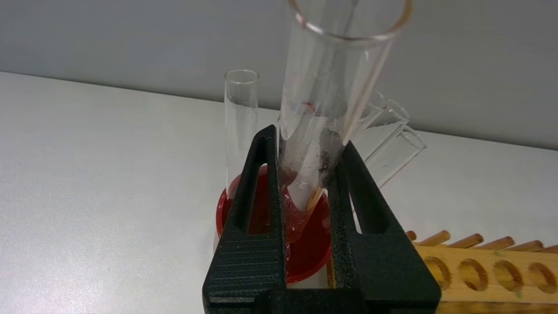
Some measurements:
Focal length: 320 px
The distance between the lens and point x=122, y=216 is 27.6 cm.
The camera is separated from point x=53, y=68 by 32.9 cm.
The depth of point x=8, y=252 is 24.3 cm.
